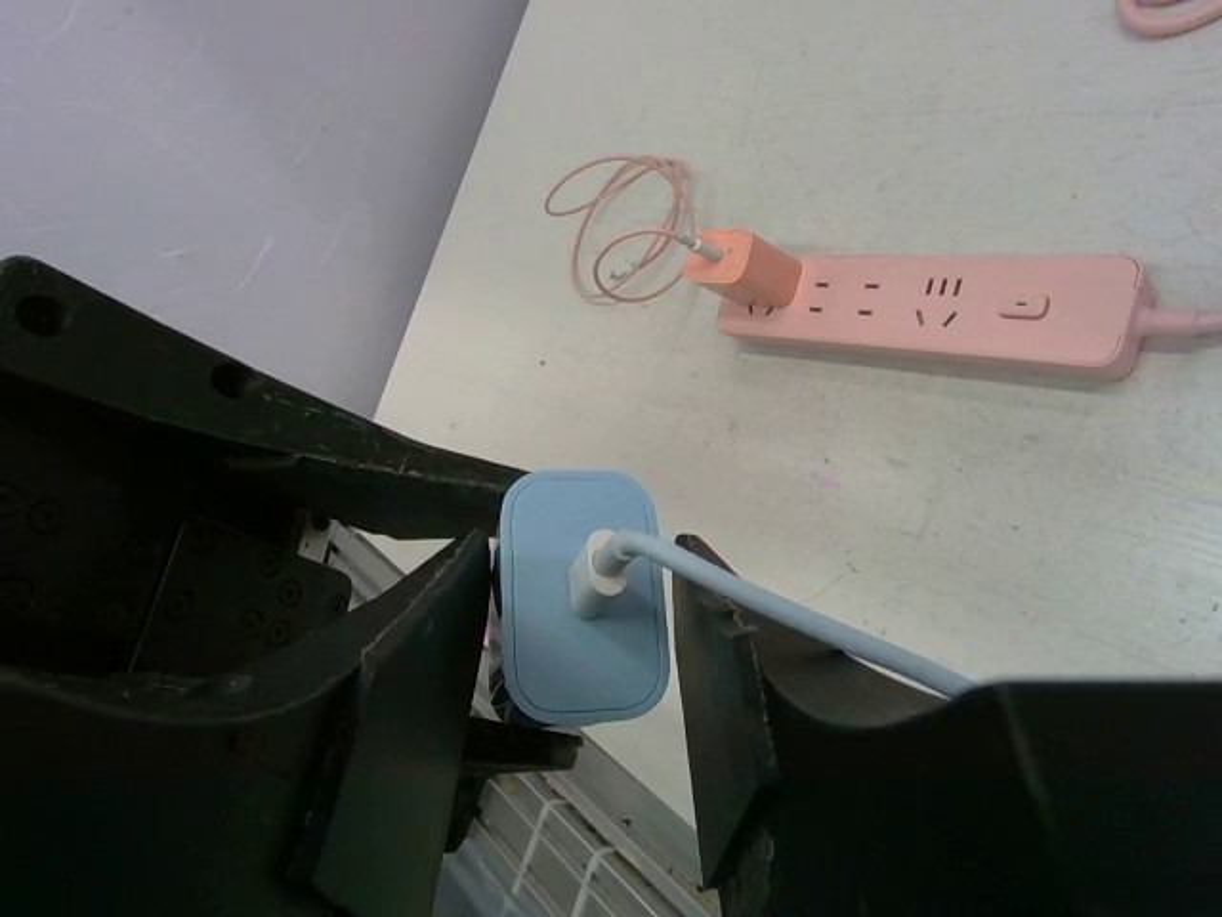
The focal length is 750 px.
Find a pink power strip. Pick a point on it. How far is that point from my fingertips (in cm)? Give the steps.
Where the fingertips would meet: pixel (579, 553), depth: about 14.9 cm
Pink power strip: pixel (1066, 314), depth: about 28.7 cm
Forward = object depth - fingertip depth = 28.7 - 14.9 = 13.8 cm
Right of the fingertips: about 18.3 cm
Down from the fingertips: about -7.7 cm
Distance = sqrt(forward^2 + right^2 + down^2) = sqrt(13.8^2 + 18.3^2 + (-7.7)^2) = 24.2 cm
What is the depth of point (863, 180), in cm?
40.6
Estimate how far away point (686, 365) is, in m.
0.47
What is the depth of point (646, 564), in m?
0.13
